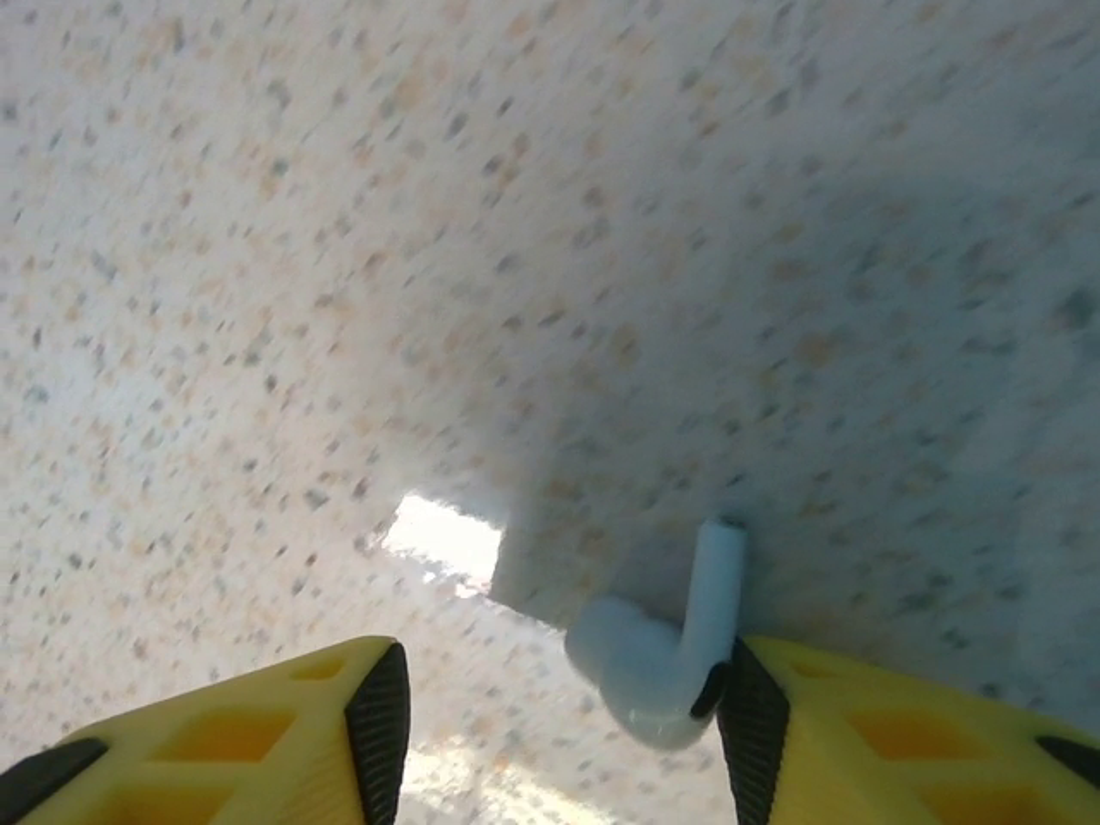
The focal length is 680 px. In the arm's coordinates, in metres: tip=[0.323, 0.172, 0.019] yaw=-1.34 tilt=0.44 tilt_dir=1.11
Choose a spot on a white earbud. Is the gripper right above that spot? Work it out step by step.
White earbud: at (662, 662)
Spot straight below the gripper: (577, 645)
Error right in the picture ≈ 0.013 m
Error up in the picture ≈ 0.003 m
Picture right, in the arm's axes = (cos(yaw), sin(yaw)) = (cos(-1.34), sin(-1.34)) = (0.229, -0.973)
Picture up, in the arm's axes = (-sin(yaw), cos(yaw)) = (0.973, 0.229)
Move = error right × picture right + error up × picture up = 0.013 × (0.229, -0.973) + 0.003 × (0.973, 0.229) = (0.006, -0.012) m
Goal = tip + move = (0.323, 0.172) + (0.006, -0.012) = (0.329, 0.160) m
Length of the move = √(0.006² + (-0.012)²) = 0.013 m
Lined up (within 0.02 m)? 0.013 < 0.02, so yes
